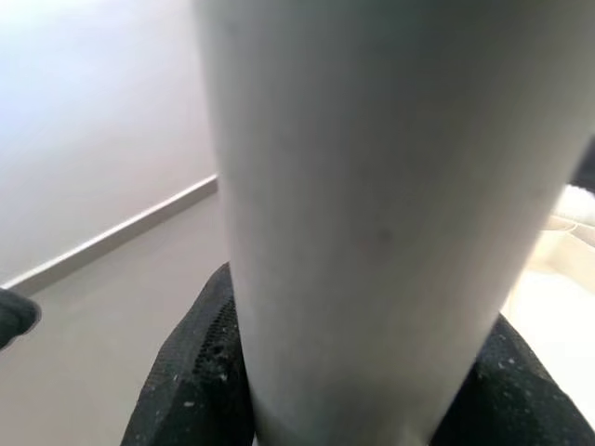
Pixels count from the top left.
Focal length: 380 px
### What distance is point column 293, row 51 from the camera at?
4.0 cm.

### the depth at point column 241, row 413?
6.2 cm.

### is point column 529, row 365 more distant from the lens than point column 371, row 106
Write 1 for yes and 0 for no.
1

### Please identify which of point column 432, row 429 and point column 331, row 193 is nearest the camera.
Point column 331, row 193.

